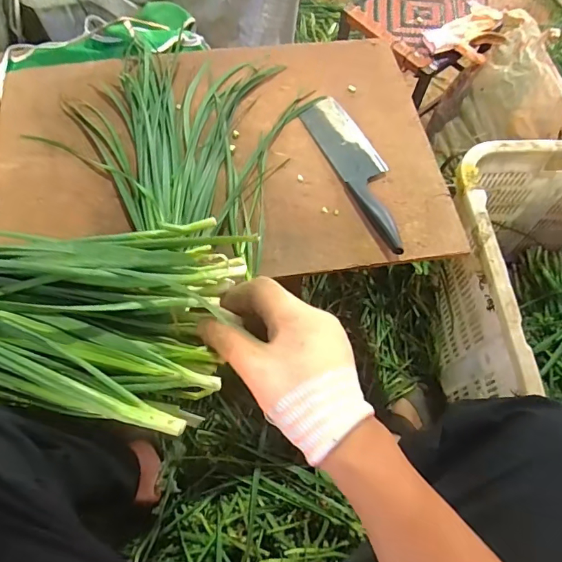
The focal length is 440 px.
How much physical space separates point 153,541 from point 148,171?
2.042 feet

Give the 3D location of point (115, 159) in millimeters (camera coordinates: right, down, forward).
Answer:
(-238, -174, 631)

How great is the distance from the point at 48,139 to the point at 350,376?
1.930 feet

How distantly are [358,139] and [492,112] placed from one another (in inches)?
16.68

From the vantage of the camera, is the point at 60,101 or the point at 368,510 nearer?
the point at 368,510

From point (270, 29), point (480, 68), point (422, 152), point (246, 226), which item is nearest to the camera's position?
point (246, 226)

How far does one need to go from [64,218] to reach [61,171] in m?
0.088

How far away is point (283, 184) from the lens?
620 millimetres

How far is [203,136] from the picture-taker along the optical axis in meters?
0.639

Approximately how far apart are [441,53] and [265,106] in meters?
0.479

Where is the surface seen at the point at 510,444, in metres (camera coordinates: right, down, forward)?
(0.224, 0.159, 0.428)

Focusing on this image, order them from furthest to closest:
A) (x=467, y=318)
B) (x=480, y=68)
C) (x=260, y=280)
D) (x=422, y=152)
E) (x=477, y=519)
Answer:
(x=480, y=68) → (x=467, y=318) → (x=422, y=152) → (x=477, y=519) → (x=260, y=280)

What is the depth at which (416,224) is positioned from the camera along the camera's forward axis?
61.0 cm

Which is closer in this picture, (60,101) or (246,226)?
(246,226)

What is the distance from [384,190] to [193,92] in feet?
1.100

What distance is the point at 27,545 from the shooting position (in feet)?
1.296

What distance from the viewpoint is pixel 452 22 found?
94.0 centimetres

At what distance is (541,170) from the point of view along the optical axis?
0.802 m

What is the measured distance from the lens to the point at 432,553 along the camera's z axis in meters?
0.258

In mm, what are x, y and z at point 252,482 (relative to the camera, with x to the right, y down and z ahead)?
(-49, 346, 754)

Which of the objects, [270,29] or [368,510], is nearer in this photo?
[368,510]

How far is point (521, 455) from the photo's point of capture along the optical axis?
1.340ft

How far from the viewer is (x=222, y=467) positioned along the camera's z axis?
79.4 centimetres
